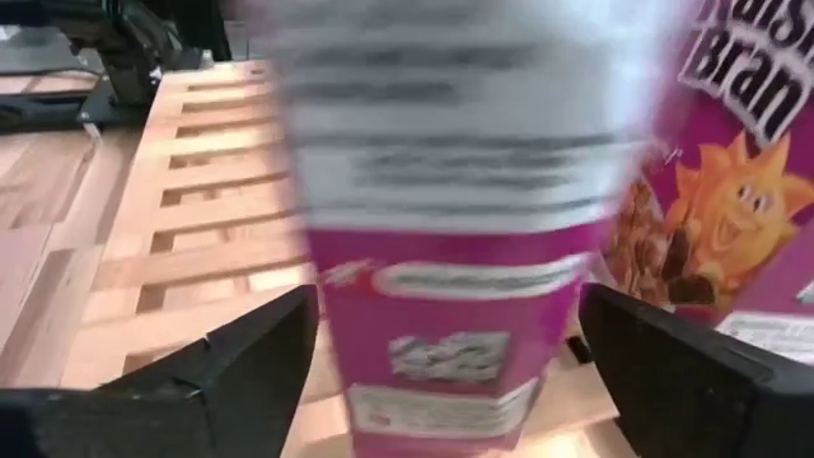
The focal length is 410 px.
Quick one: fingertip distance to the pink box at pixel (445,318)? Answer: 0.039 m from the fingertips.
